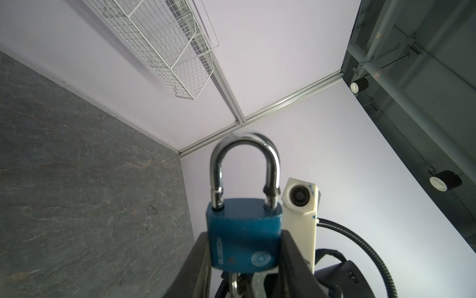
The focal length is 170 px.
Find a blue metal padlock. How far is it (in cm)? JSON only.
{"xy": [243, 222], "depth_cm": 7.8}
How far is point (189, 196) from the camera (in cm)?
82.3
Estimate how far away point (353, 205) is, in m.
0.681
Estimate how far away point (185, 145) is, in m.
0.930
